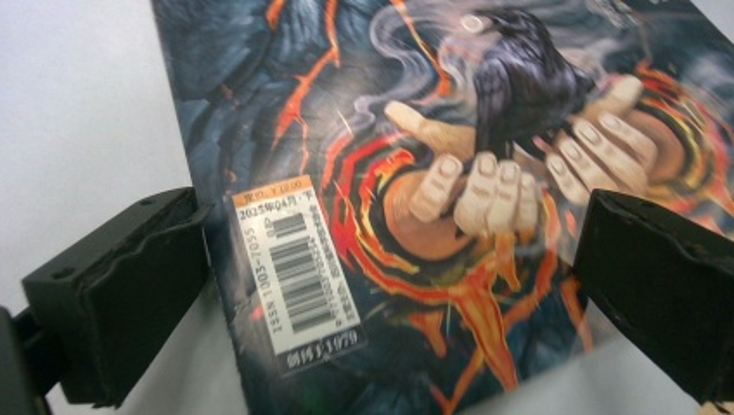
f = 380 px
(1) i need the depth for pixel (525, 341)
Solution: 0.087 m.
(2) how far apart pixel (279, 355) and pixel (57, 97)
Solution: 0.103 m.
(3) So how far away from us is pixel (182, 57) in this picture?
Solution: 0.100 m.
(4) What depth would a depth sensor at the camera report for pixel (352, 121)?
Solution: 0.099 m.
(5) the depth at pixel (57, 97)?
Solution: 0.112 m.
(6) What's the depth to pixel (611, 61)?
Solution: 0.121 m.
(7) Is pixel (566, 282) at less than 0.05 m from the camera?
Solution: No.
(8) What's the camera's distance to pixel (279, 355)?
Solution: 0.080 m.
